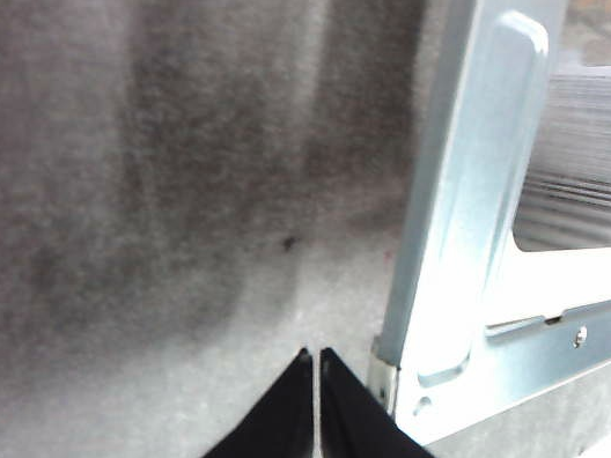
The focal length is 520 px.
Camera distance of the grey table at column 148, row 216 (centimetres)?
About 11.0 centimeters from the camera.
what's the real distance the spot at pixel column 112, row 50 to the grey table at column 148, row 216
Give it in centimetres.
It's about 3.3 centimeters.
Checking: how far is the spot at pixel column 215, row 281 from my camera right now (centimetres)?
The depth is 12.5 centimeters.
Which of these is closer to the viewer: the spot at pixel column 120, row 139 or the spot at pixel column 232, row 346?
That would be the spot at pixel column 120, row 139.
